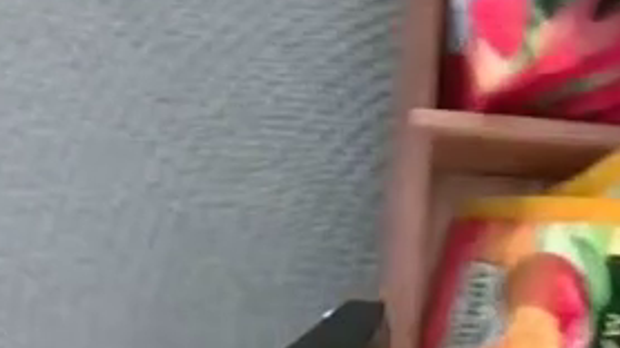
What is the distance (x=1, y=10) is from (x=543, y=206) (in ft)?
0.544

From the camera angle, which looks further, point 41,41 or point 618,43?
point 41,41

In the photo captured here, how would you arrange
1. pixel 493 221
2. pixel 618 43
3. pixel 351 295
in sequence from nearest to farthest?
1. pixel 618 43
2. pixel 493 221
3. pixel 351 295

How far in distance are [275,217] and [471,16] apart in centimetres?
8.0

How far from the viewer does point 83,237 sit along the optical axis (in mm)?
206

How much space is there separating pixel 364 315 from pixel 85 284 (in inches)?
5.00

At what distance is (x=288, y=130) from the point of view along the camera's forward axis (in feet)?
0.676

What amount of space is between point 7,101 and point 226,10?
2.57 inches

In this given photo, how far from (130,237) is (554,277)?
4.58 inches

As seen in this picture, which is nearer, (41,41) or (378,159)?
(378,159)

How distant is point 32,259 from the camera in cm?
20.6

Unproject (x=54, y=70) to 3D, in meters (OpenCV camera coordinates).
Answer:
(-0.070, -0.029, 0.218)

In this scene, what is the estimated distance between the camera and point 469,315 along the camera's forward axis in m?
0.151

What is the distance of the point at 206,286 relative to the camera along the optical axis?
0.199 m

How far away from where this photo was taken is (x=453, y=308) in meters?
0.155

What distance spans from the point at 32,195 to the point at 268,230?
65 mm

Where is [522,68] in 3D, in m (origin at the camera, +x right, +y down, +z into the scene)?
(0.043, -0.022, 0.142)

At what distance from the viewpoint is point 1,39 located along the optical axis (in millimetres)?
223

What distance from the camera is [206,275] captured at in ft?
0.654

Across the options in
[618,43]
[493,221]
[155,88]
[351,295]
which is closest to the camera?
[618,43]

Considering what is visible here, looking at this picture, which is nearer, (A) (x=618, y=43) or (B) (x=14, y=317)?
(A) (x=618, y=43)

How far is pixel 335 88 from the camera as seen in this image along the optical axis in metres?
0.207

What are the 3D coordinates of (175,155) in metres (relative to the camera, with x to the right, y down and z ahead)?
(-0.036, -0.005, 0.208)
